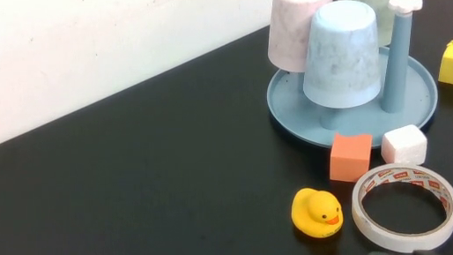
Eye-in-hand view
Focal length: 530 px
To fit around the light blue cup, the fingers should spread 7 centimetres.
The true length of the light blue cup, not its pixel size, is 10 centimetres.
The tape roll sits 48 centimetres from the camera.
